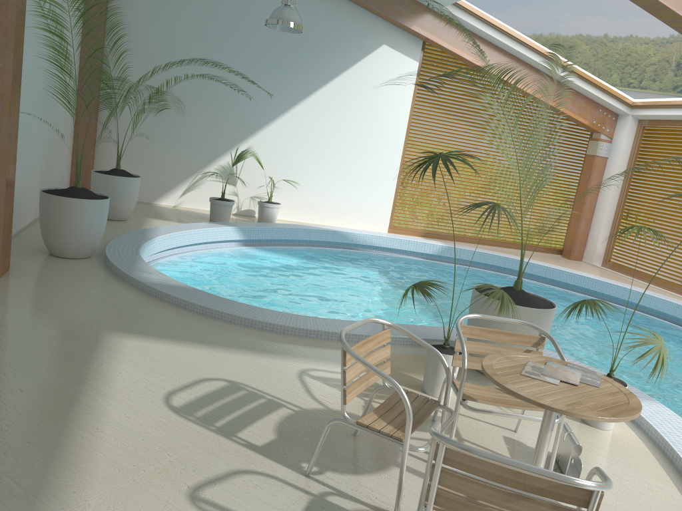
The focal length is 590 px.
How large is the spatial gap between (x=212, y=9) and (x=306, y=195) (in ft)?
11.6

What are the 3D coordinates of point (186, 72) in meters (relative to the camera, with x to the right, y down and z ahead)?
(-2.61, -3.10, 9.97)

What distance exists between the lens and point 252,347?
4.45 m

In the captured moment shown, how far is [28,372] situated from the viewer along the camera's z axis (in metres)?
3.47

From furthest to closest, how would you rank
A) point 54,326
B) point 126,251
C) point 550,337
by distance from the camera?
point 126,251
point 54,326
point 550,337

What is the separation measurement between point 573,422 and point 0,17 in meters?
5.25

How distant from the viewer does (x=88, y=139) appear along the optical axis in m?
9.53

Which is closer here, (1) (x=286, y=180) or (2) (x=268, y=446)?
(2) (x=268, y=446)

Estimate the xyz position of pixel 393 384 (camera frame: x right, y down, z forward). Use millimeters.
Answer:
(231, 568, 2605)

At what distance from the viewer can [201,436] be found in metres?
3.09

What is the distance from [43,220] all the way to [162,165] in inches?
179

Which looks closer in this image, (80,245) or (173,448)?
(173,448)

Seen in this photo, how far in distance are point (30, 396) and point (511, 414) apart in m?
2.59

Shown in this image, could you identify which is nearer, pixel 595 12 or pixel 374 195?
pixel 374 195

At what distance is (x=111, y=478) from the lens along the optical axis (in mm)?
2622

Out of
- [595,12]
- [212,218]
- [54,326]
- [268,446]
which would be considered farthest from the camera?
[595,12]

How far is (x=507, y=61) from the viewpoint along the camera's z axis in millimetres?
11028

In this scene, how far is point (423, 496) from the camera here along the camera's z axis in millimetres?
2465

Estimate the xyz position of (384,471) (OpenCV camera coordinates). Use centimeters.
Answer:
(23, 112, 306)

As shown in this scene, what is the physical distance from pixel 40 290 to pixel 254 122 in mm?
6206

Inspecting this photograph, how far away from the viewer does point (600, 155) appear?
39.3 ft

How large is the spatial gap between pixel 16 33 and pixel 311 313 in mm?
3737

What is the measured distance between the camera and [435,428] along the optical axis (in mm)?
2076
